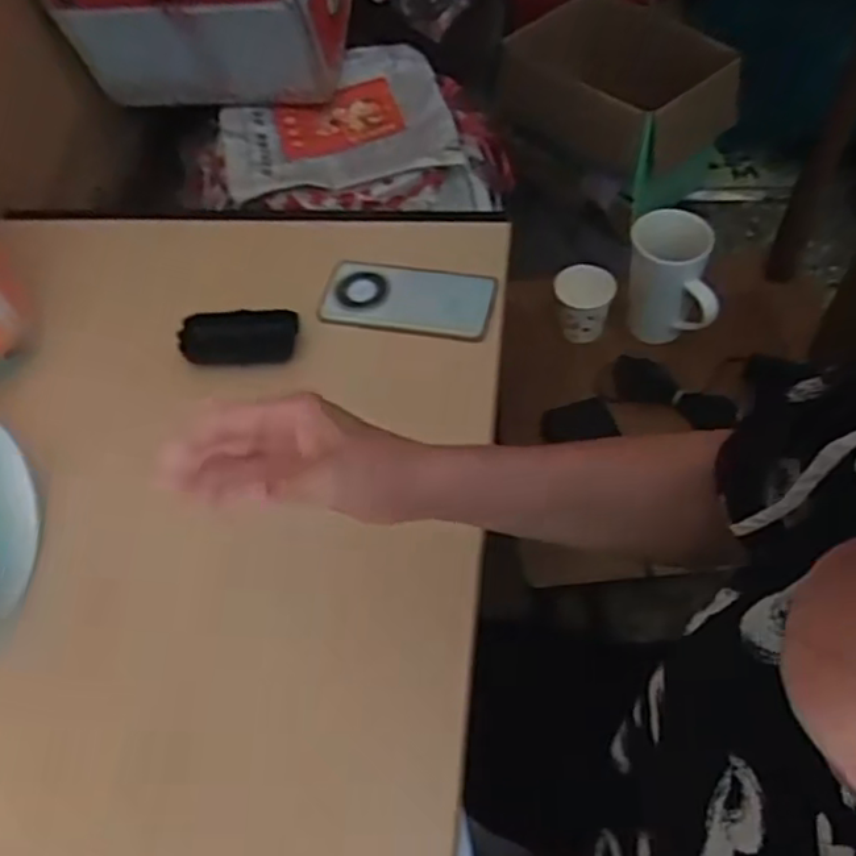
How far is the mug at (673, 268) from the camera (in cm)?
100.3
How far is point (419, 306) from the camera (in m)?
0.81
